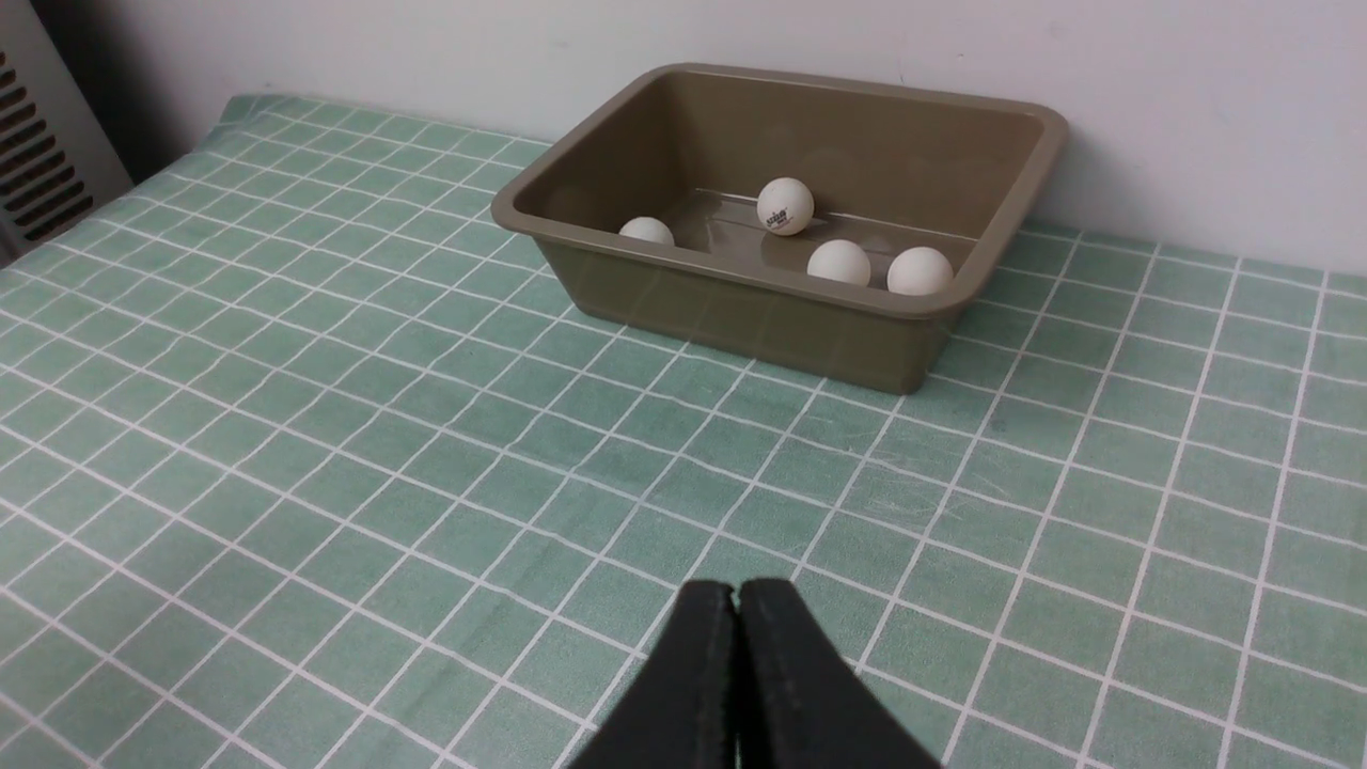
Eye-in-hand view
### Let's figure out how wide the white table tennis ball located at x=785, y=206 is. Measure in cm.
4.0

### The white table tennis ball located at x=785, y=206 — depth (cm)?
68.2

### What distance separates the box from the camera (cm)?
66.5

